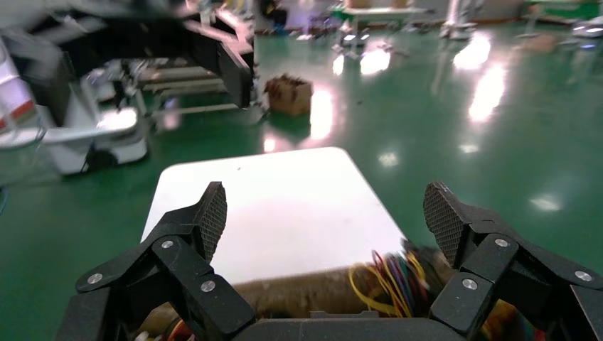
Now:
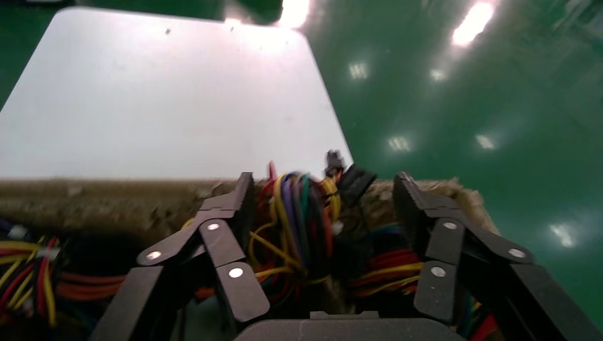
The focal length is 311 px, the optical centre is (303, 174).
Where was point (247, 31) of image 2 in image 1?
[296, 154]
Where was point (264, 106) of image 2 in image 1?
[324, 211]
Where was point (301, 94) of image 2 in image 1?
[353, 194]
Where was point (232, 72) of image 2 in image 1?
[293, 189]
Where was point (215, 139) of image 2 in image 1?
[292, 246]
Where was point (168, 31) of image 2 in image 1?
[239, 168]
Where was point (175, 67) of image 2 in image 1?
[249, 194]
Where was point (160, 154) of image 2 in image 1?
[252, 266]
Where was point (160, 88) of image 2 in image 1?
[241, 213]
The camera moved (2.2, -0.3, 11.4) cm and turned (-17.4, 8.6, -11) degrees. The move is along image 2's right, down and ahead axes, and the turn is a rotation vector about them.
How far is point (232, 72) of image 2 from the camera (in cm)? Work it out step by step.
In image 1: (293, 189)
Lens distortion: small
Corrected for the turn = (293, 189) rotated by (17.4, -8.6, 11) degrees = (251, 86)
Shift in x = 251 - 232 = 19 px
Pixels from centre = 251 - 303 = -52 px
Depth = (focal length × move right - pixels from centre × move ahead) / shift = (311 × 2.2 - (-52) × 11.4) / 19 = (684.2 - (-592.8)) / 19 = 1277 / 19 = 67.2 cm
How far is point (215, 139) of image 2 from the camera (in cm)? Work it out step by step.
In image 1: (292, 246)
Lens distortion: small
Corrected for the turn = (292, 246) rotated by (17.4, -8.6, 11) degrees = (241, 143)
Shift in x = 241 - 215 = 26 px
Pixels from centre = 241 - 303 = -62 px
Depth = (focal length × move right - pixels from centre × move ahead) / shift = (311 × 2.2 - (-62) × 11.4) / 26 = (684.2 - (-706.8)) / 26 = 1391 / 26 = 53.5 cm
